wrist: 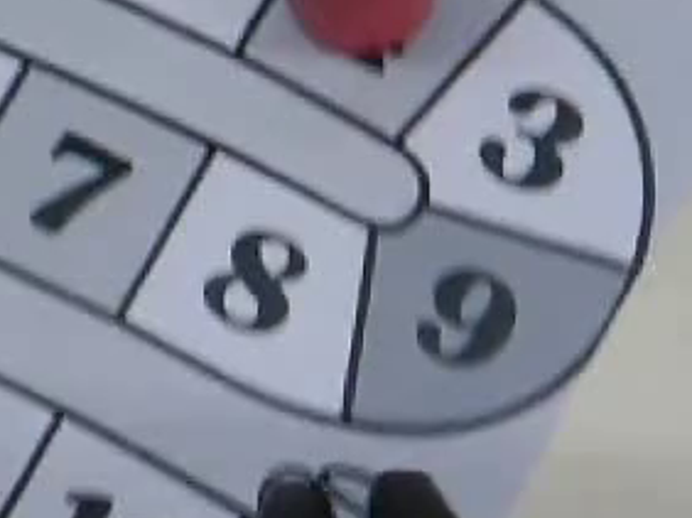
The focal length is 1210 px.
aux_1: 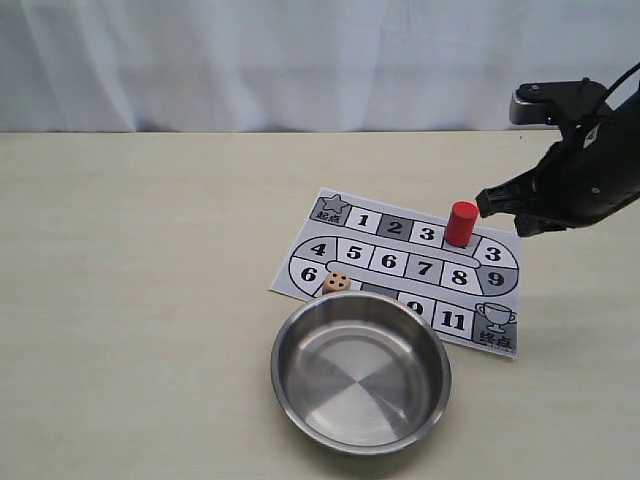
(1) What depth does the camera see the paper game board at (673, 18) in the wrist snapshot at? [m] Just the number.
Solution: 0.268
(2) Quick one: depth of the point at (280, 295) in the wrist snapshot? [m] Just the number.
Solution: 0.261
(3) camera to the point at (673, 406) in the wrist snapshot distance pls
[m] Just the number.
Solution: 0.258
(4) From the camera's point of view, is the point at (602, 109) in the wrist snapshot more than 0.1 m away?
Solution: Yes
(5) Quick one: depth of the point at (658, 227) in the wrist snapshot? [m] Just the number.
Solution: 0.262
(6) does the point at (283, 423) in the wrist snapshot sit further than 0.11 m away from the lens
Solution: Yes
